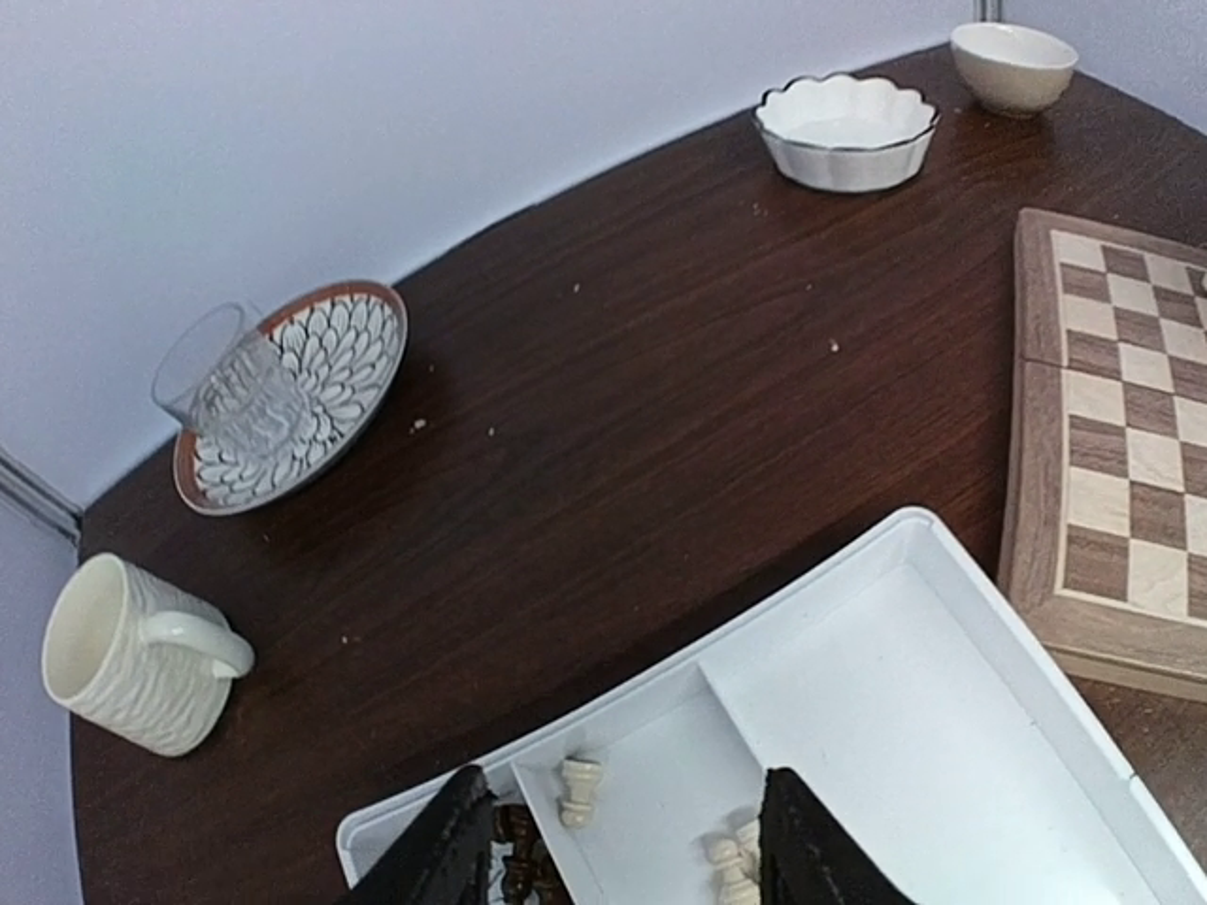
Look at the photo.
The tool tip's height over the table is fifteen centimetres.
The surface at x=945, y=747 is zero centimetres above the table.
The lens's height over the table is twenty-six centimetres.
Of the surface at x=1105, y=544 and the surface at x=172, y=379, the surface at x=1105, y=544 is lower.
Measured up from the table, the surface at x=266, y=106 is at eighteen centimetres.
